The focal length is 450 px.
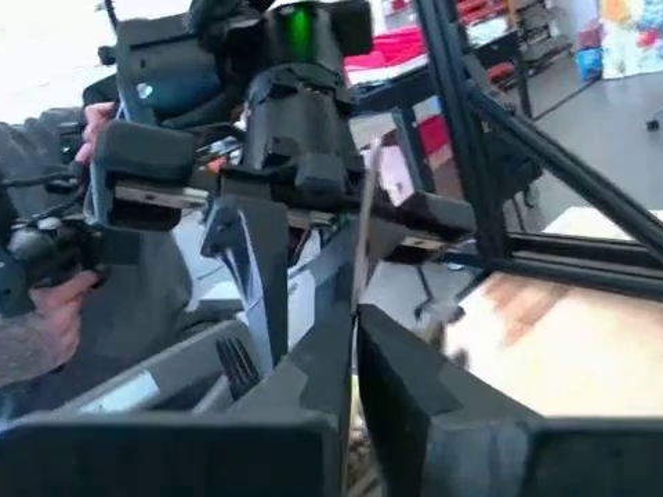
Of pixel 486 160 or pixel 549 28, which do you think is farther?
pixel 549 28

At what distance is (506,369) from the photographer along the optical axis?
1.368ft

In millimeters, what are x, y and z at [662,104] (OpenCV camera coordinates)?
(2091, -914, 2896)

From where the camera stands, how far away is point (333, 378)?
6.8cm

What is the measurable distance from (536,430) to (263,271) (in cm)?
14.9

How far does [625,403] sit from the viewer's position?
34.6 centimetres

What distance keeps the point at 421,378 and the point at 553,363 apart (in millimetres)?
390

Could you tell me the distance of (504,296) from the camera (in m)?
0.518

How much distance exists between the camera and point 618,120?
293.8 cm

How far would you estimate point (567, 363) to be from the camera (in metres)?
0.399

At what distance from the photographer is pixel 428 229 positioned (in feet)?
0.798

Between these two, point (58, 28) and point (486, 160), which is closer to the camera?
point (486, 160)

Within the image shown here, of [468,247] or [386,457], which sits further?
[468,247]

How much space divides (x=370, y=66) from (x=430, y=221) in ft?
5.543

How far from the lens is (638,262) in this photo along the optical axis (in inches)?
18.36

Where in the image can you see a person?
(11, 348)

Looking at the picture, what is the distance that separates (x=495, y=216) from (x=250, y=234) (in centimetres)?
42.0

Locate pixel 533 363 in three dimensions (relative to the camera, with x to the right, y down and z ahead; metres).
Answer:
(0.182, 0.104, 0.411)
